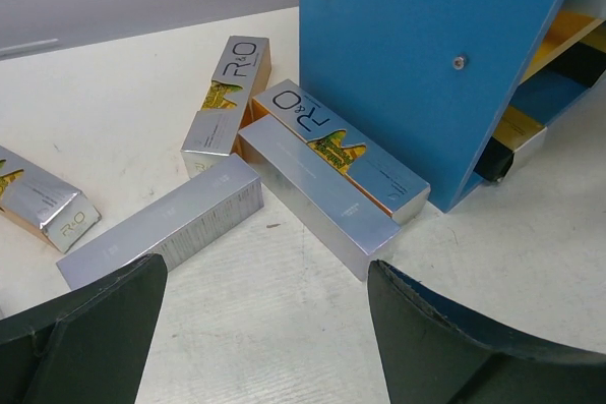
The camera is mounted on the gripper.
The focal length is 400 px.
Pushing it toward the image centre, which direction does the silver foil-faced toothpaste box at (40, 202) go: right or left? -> right
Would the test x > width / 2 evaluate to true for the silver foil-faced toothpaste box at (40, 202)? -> no
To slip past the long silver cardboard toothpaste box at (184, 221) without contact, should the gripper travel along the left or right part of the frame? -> right
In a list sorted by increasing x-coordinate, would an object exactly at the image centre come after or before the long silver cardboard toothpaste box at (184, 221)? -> after
